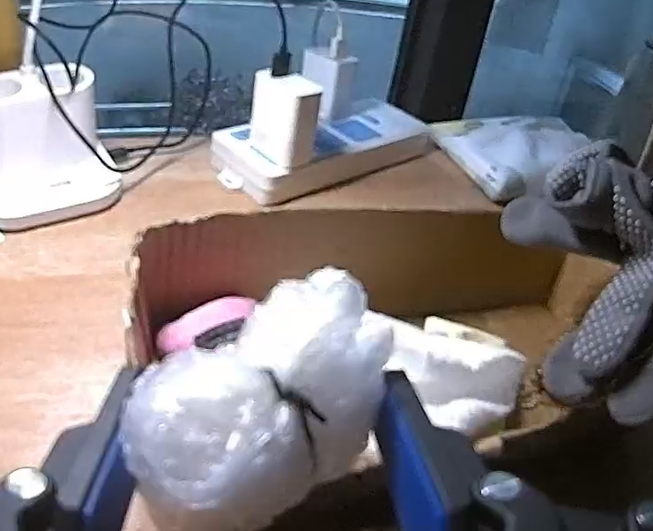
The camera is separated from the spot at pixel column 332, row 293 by 12.7cm.
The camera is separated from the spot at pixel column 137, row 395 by 9.4cm.
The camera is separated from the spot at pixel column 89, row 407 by 22.5cm.
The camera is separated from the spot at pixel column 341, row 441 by 10.6cm.
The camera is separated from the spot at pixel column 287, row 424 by 9.8cm.
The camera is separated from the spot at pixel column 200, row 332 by 23.0cm.
